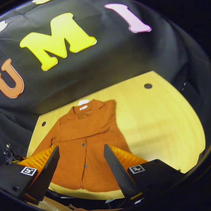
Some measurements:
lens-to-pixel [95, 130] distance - 44.4 centimeters
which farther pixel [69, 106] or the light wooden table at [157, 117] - pixel [69, 106]
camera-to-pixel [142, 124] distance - 39.7 centimeters
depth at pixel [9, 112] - 56.7 centimeters
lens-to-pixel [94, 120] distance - 49.2 centimeters
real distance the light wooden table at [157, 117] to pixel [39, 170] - 45.3 centimeters
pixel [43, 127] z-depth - 65.2 centimeters
